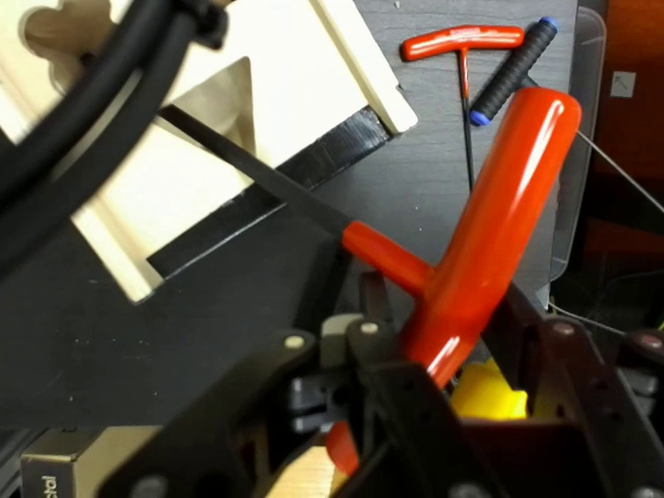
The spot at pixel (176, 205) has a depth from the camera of 0.21 m.
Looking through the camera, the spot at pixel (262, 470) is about 0.10 m away.
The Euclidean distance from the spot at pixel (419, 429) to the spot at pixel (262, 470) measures 0.03 m.
